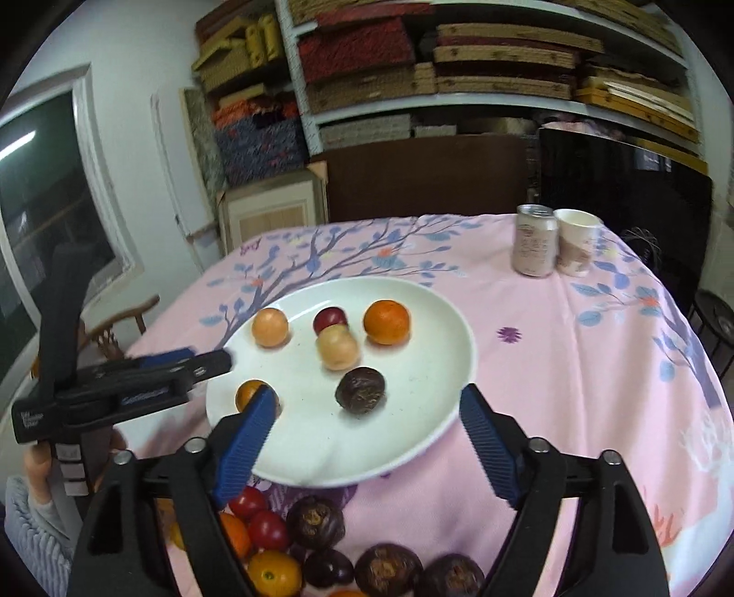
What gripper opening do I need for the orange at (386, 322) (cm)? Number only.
4.5

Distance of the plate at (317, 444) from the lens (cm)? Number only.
20.9

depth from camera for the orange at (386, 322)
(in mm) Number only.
264

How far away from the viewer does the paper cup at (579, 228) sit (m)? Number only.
0.283

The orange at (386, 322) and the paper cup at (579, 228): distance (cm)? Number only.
28.7

